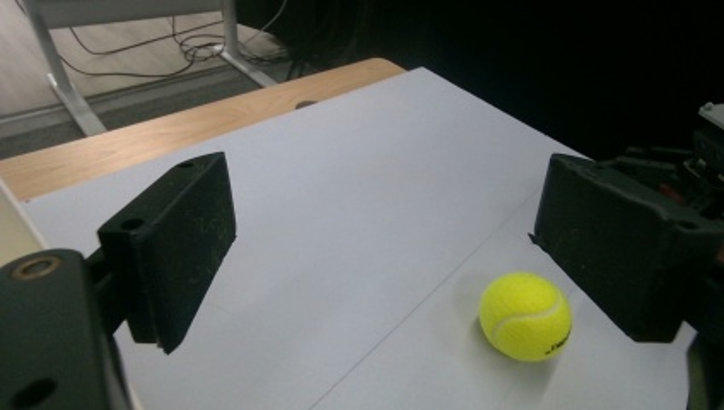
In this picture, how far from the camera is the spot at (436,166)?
About 471mm
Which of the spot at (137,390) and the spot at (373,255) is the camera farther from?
The spot at (373,255)
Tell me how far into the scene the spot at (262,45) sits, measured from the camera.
About 2099mm
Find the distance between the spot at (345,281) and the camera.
About 323mm
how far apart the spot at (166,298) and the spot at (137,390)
About 219mm
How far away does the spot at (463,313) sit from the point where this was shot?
About 322mm
